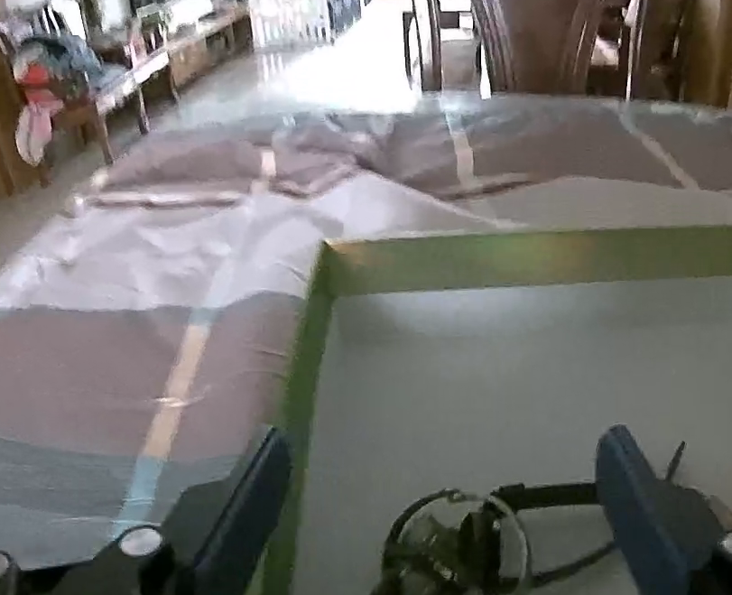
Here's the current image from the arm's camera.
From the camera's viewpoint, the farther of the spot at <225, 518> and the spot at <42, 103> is the spot at <42, 103>.
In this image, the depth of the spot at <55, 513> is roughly 0.244m.
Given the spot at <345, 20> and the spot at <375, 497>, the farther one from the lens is the spot at <345, 20>.
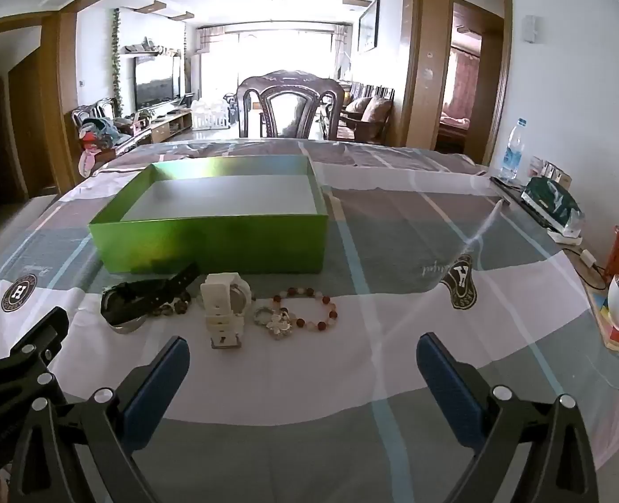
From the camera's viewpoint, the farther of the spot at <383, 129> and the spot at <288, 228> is the spot at <383, 129>.
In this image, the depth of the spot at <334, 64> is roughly 4.833m.
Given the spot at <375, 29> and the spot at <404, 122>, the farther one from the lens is the spot at <375, 29>.
